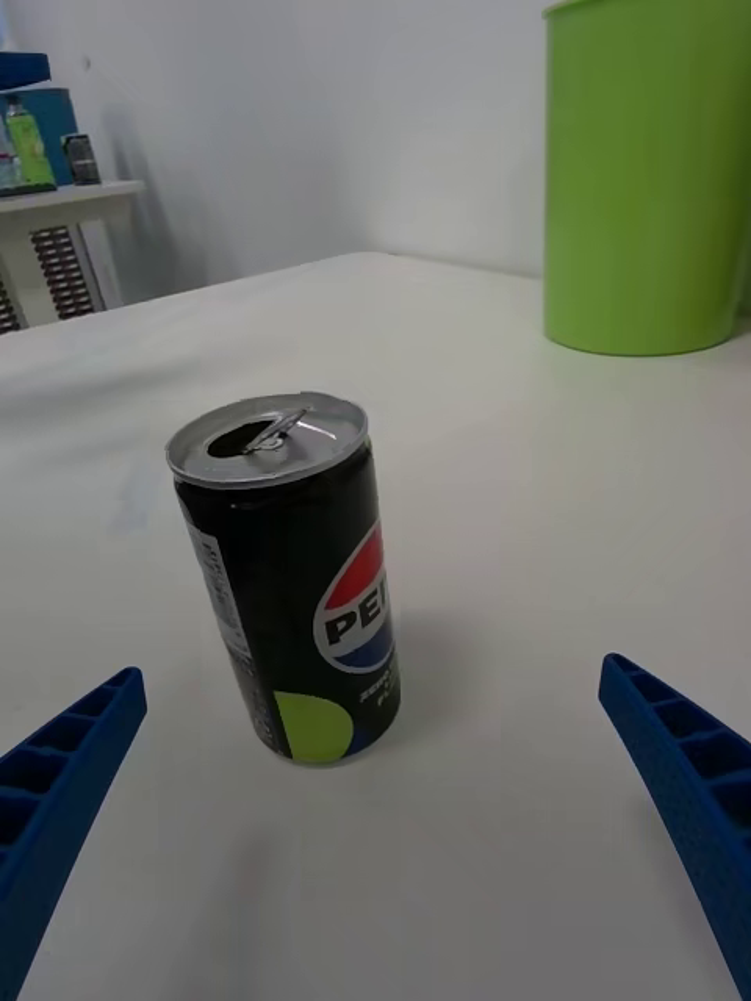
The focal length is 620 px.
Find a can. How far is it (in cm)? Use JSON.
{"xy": [291, 571], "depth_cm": 14.9}
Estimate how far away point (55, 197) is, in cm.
125.0
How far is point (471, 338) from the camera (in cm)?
53.4
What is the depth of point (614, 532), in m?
0.28
